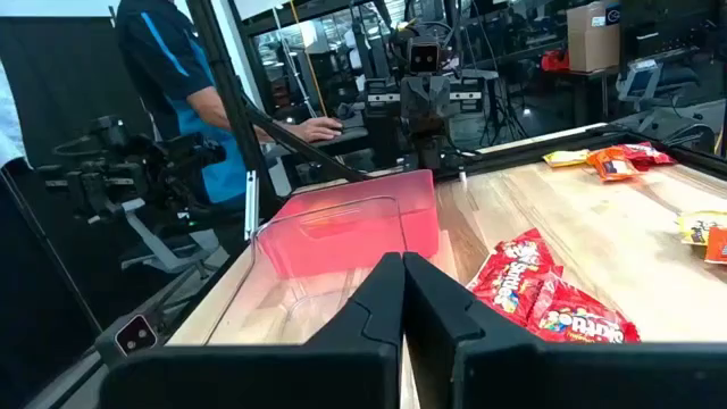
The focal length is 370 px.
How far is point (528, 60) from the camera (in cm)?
334.3
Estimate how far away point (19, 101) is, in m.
1.80
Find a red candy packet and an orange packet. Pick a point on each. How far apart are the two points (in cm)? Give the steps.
Red candy packet: pixel (571, 318), depth ≈ 29.0 cm
Orange packet: pixel (607, 159), depth ≈ 58.1 cm
Difference across the image ≈ 26.9 cm
Depth difference = 58.1 − 29.0 = 29.1 cm
Total distance = √(difference across the image² + depth difference²) = √(26.9² + 29.1²) = 39.6 cm
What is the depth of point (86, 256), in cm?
205.4
